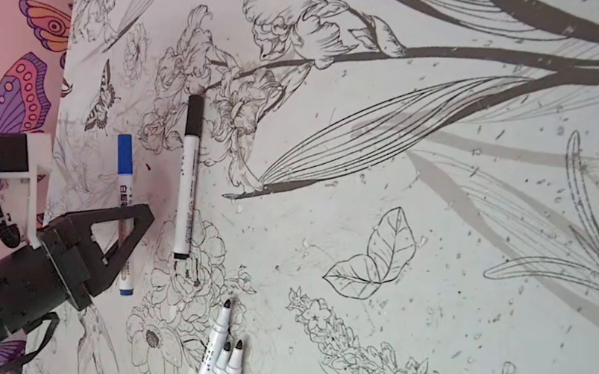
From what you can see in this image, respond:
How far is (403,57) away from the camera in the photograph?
0.33 m

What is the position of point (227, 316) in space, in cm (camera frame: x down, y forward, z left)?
(9.5, 38.9, 5.8)

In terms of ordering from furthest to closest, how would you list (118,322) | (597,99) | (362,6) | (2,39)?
(2,39) > (118,322) > (362,6) > (597,99)

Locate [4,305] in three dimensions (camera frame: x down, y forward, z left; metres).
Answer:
(0.086, 0.342, 0.227)

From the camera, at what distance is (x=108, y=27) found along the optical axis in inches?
23.25

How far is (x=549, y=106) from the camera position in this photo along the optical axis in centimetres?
28.0

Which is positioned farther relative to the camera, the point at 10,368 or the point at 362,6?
the point at 10,368

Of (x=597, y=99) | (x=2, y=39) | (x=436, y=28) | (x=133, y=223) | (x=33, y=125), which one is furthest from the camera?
(x=33, y=125)

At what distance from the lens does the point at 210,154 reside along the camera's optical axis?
43.7 centimetres

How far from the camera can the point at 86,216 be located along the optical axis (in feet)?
1.25

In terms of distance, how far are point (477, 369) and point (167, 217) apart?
11.36 inches

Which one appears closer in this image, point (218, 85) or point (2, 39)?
point (218, 85)

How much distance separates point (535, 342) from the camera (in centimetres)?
26.8

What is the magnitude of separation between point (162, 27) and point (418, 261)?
34.5 centimetres

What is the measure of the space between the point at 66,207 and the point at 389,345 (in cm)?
48.0

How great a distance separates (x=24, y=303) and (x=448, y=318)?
29.5 cm

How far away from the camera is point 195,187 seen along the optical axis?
442 millimetres

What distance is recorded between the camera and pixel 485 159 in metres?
0.29

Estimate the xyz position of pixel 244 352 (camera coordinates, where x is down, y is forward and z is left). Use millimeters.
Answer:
(119, 382, 44)

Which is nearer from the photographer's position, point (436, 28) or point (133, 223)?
point (436, 28)

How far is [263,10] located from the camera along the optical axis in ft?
1.36

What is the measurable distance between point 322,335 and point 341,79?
158 millimetres

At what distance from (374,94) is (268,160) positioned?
3.59 inches
